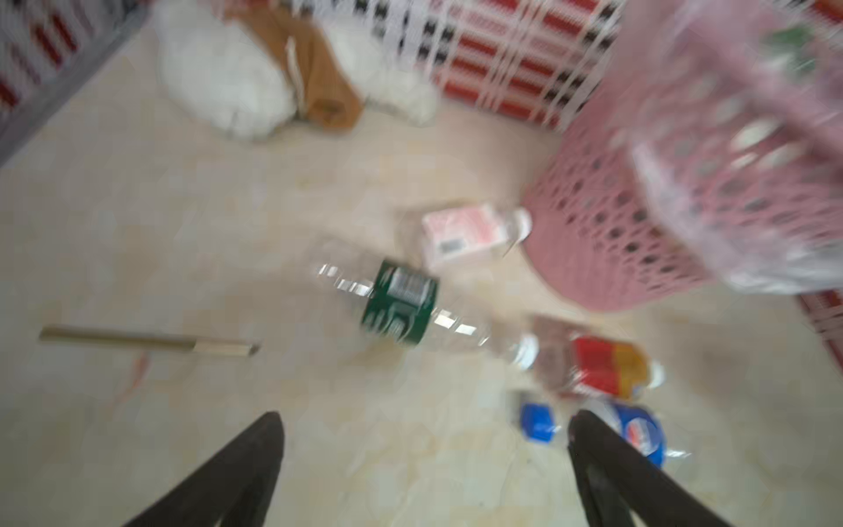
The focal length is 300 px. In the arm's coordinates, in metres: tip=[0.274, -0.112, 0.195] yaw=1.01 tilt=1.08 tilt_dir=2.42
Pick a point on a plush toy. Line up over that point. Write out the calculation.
Plush toy: at (224, 79)
Where the gripper would land: (361, 454)
Gap right in the image ≈ -0.171 m
Gap up in the image ≈ 0.276 m
Image right, in the arm's axes = (cos(yaw), sin(yaw)) = (cos(1.01), sin(1.01)) = (0.532, 0.847)
Image up, in the arm's axes = (-sin(yaw), cos(yaw)) = (-0.847, 0.532)
Move = gap right * image right + gap up * image up = -0.171 * (0.532, 0.847) + 0.276 * (-0.847, 0.532) = (-0.325, 0.002) m
Goal = tip + move = (0.274, -0.112) + (-0.325, 0.002) = (-0.051, -0.110) m
Distance to move = sqrt((-0.325)^2 + 0.002^2) = 0.325 m
Lined up already (within 0.02 m)? 0.325 >= 0.02, so no
